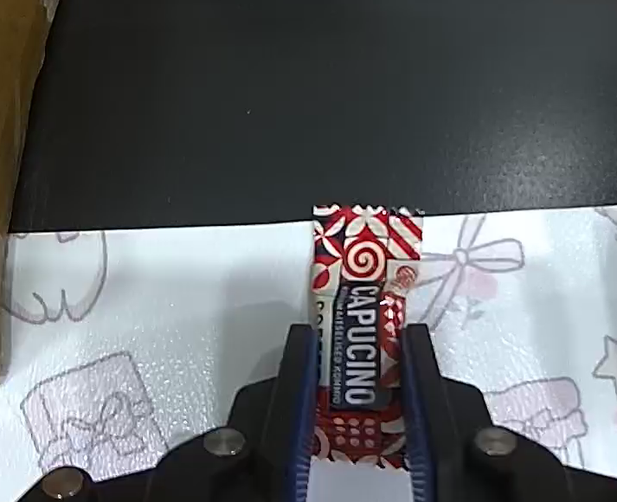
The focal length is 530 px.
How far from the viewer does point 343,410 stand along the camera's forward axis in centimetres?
11.7

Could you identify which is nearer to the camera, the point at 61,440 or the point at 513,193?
the point at 61,440

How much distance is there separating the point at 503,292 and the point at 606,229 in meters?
0.041

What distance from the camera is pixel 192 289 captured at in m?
0.132

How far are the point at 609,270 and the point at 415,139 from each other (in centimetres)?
6.9

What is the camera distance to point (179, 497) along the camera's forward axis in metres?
0.070

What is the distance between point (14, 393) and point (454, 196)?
13.1 centimetres

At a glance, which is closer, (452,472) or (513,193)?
(452,472)

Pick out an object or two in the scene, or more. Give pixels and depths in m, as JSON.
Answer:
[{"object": "mat", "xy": [138, 288], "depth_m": 0.131}, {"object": "sachet", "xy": [364, 314], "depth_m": 0.125}]

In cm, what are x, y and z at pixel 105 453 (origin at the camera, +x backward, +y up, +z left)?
(-11.8, -5.0, 5.1)

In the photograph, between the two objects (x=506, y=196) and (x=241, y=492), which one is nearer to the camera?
(x=241, y=492)

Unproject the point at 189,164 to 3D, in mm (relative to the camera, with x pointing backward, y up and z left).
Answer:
(-142, 23, 33)

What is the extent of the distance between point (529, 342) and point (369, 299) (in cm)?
4.5

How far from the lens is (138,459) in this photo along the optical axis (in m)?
0.118

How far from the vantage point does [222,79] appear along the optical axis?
0.151 metres

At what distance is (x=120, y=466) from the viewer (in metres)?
0.117

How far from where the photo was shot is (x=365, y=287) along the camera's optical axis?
12.8 centimetres

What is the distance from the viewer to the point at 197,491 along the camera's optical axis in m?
0.071
